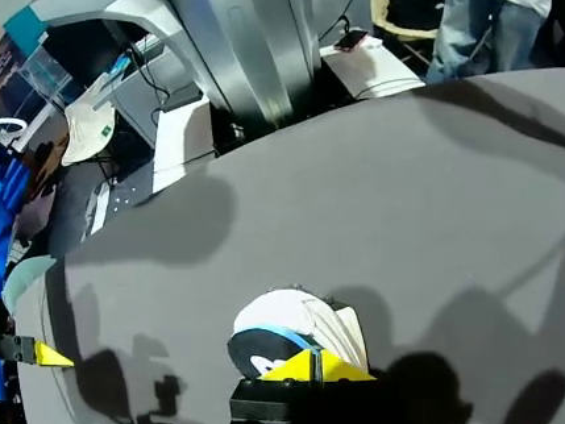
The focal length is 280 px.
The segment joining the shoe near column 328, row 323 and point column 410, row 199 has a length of 180 mm.
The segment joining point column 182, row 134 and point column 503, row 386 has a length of 949 mm.
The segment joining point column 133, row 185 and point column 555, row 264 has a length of 2016 mm.
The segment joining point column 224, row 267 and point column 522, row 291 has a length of 329 mm.
